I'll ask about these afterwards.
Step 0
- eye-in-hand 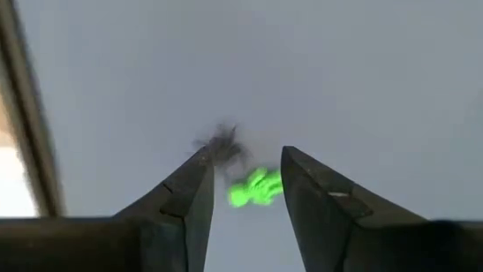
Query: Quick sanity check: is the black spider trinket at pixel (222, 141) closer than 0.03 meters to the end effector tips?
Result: no
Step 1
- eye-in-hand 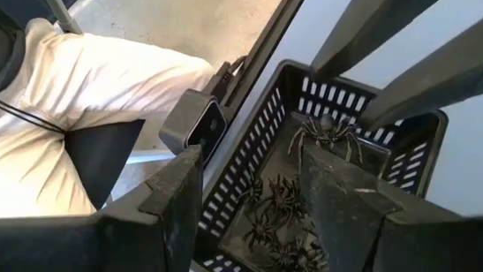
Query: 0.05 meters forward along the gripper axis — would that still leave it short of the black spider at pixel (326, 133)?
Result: yes
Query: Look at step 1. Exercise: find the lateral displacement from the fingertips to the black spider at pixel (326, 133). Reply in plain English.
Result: With respect to the gripper tips, the lateral displacement of the black spider at pixel (326, 133) is 0.073 meters to the right.
